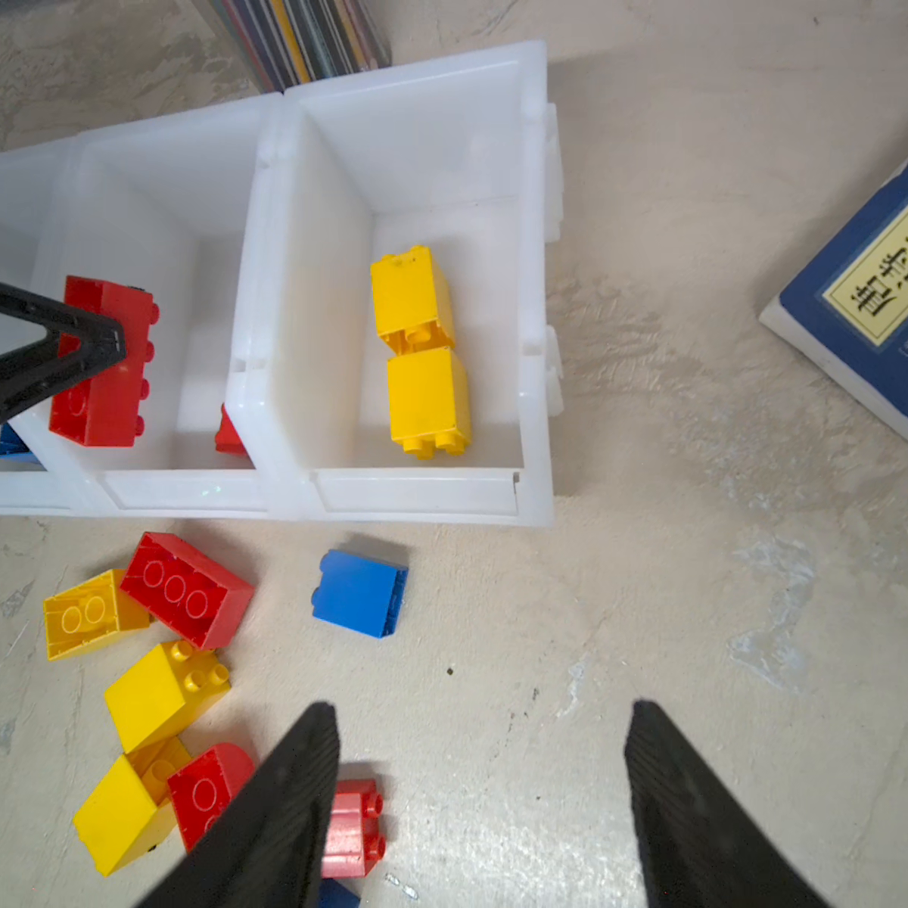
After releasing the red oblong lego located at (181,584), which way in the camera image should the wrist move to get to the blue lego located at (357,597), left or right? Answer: Right
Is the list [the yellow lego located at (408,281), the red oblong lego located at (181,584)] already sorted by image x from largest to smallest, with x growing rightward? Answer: Yes
